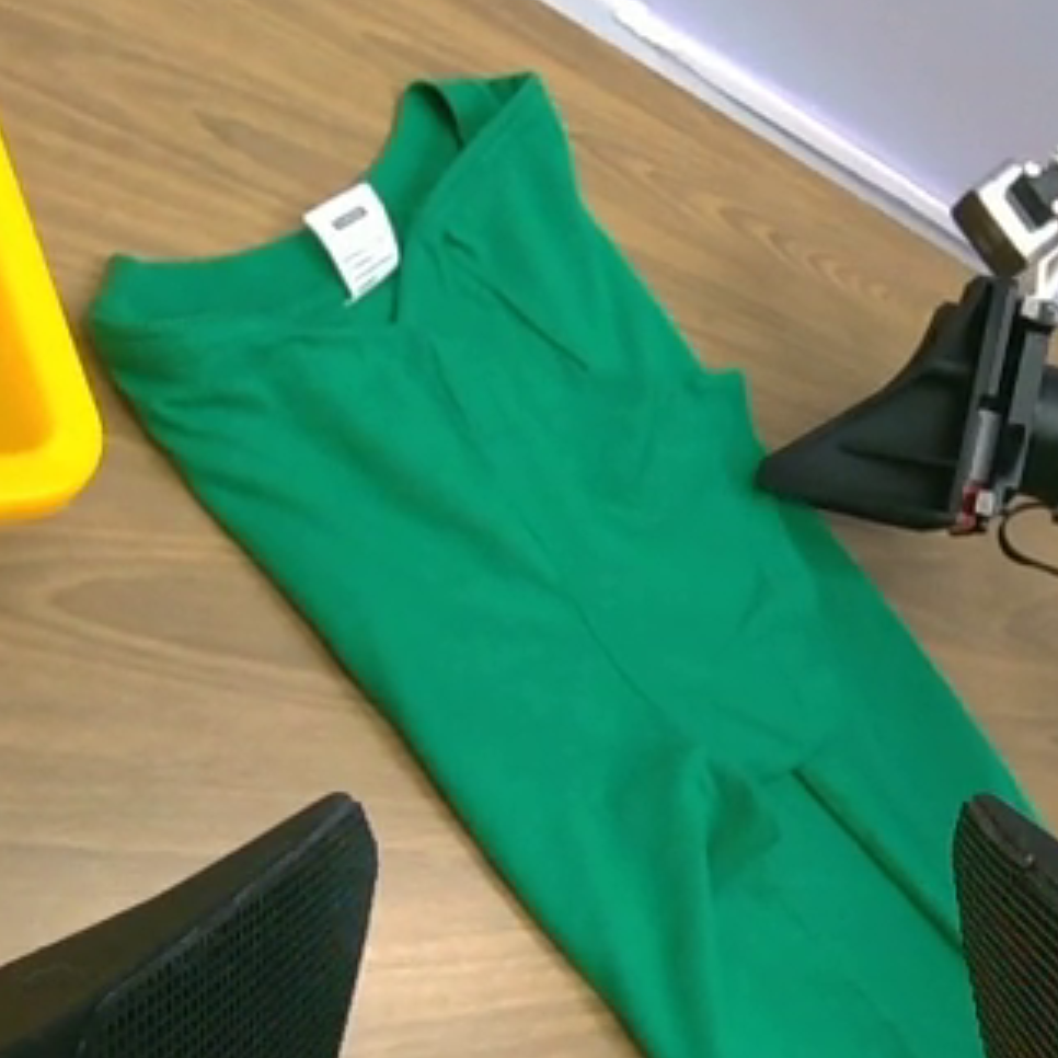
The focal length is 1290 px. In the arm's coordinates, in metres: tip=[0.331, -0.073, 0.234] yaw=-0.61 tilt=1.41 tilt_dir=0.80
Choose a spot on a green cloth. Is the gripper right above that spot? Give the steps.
Green cloth: pixel (484, 464)
Going straight down, the gripper lands at: (3, 1042)
Gap right in the picture ≈ 0.107 m
Gap up in the picture ≈ 0.205 m
Picture right, in the arm's axes = (cos(yaw), sin(yaw)) = (cos(-0.61), sin(-0.61)) = (0.820, -0.573)
Picture up, in the arm's axes = (-sin(yaw), cos(yaw)) = (0.573, 0.820)
Move = gap right × picture right + gap up × picture up = 0.107 × (0.820, -0.573) + 0.205 × (0.573, 0.820) = (0.205, 0.107) m
Goal = tip + move = (0.331, -0.073) + (0.205, 0.107) = (0.536, 0.034) m
Distance to move = √(0.205² + 0.107²) = 0.231 m
Lined up (within 0.02 m)? 0.231 ≥ 0.02, so no
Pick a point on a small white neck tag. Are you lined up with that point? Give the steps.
Small white neck tag: pixel (353, 225)
Going straight down, the gripper lands at: (3, 1042)
Gap right in the picture ≈ 0.042 m
Gap up in the picture ≈ 0.264 m
Picture right, in the arm's axes = (cos(yaw), sin(yaw)) = (cos(-0.61), sin(-0.61)) = (0.820, -0.573)
Picture up, in the arm's axes = (-sin(yaw), cos(yaw)) = (0.573, 0.820)
Move = gap right × picture right + gap up × picture up = 0.042 × (0.820, -0.573) + 0.264 × (0.573, 0.820) = (0.186, 0.192) m
Goal = tip + move = (0.331, -0.073) + (0.186, 0.192) = (0.517, 0.119) m
Distance to move = √(0.186² + 0.192²) = 0.267 m
Lined up (within 0.02 m)? 0.267 ≥ 0.02, so no
